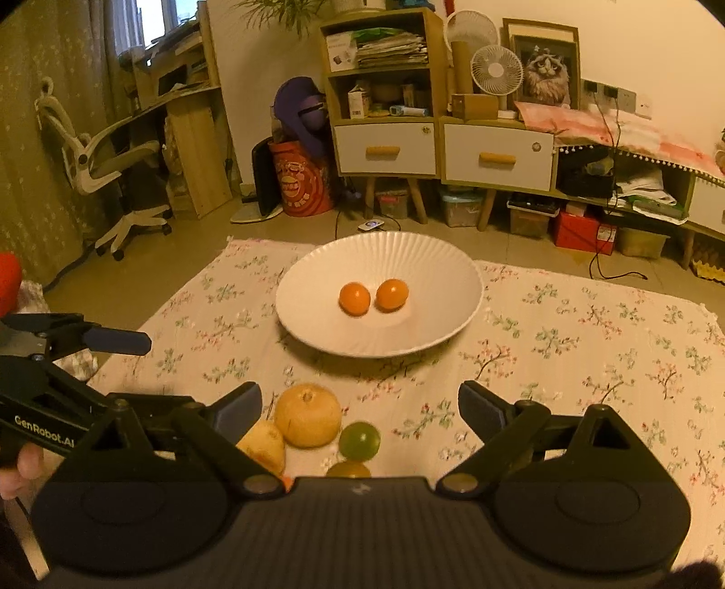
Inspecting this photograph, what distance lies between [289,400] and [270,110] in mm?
1652

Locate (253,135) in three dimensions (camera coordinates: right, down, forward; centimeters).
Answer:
(-56.7, -92.2, 157.2)

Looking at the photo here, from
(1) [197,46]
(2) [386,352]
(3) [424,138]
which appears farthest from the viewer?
(1) [197,46]

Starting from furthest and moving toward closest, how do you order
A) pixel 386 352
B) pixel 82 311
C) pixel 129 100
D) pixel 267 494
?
1. pixel 129 100
2. pixel 82 311
3. pixel 386 352
4. pixel 267 494

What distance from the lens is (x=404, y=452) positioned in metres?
0.233

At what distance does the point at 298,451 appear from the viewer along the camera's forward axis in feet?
0.807

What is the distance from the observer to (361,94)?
1012 mm

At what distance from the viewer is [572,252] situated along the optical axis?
0.993m

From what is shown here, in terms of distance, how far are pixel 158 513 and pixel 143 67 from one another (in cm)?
269.8

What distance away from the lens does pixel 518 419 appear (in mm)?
81

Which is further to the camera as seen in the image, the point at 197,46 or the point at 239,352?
the point at 197,46

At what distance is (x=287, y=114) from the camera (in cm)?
111.5

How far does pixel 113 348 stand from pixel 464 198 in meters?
1.149

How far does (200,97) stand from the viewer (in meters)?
1.429

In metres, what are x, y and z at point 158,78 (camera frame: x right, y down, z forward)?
(-1.376, -1.573, 1.593)

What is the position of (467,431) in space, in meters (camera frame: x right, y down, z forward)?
(0.083, 0.095, 0.238)

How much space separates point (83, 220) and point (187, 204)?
0.749 meters

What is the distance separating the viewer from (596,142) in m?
0.749

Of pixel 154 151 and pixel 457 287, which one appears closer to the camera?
pixel 457 287

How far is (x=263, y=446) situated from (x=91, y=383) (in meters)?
0.284

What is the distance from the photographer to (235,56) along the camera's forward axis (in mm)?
1287

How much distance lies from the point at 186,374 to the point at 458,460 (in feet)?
0.917

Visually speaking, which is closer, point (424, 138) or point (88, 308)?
point (424, 138)
